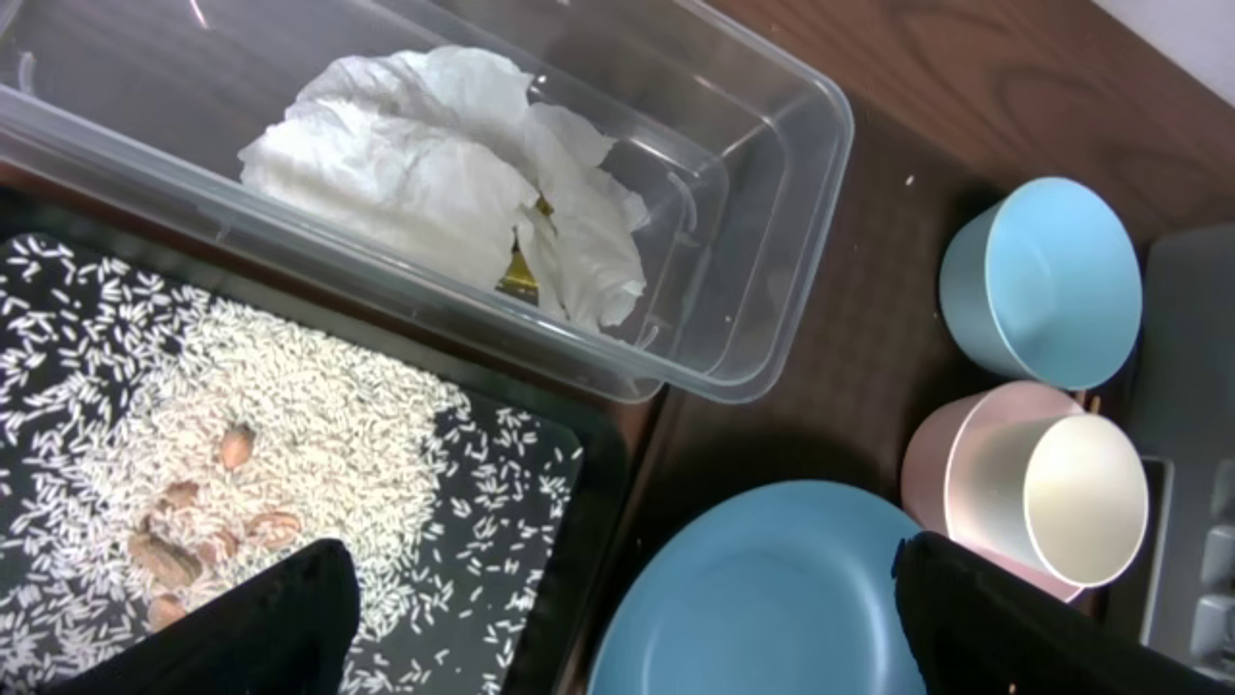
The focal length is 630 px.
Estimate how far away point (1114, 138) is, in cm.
43.9
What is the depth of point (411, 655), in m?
0.270
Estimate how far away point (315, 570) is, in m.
0.085
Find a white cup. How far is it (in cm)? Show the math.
Location: (1052, 485)
Edges: (1026, 564), (1085, 416)
Size in pixels = √((1085 − 1026)² + (564 − 416)²) = 159 px
Physical size ≈ 7.3 cm
Distance from the camera = focal length × physical size ÷ size in pixels = 630 × 7.3 ÷ 159 = 28.9 cm
